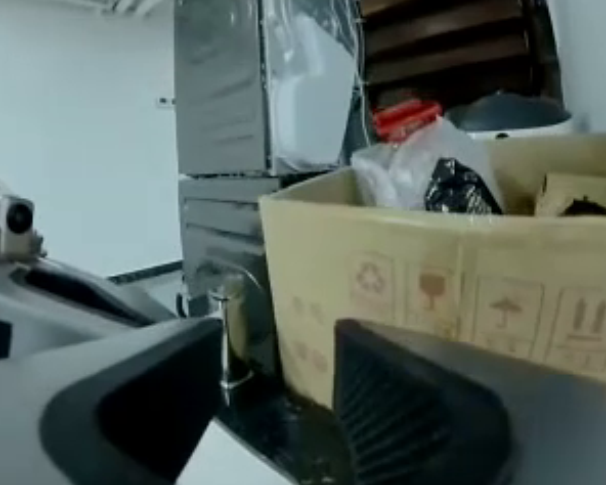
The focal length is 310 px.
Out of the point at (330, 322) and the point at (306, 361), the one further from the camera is the point at (306, 361).
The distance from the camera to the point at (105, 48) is 6.0 feet.
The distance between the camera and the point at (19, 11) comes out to 4.2 feet.
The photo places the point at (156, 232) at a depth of 8.0 feet.
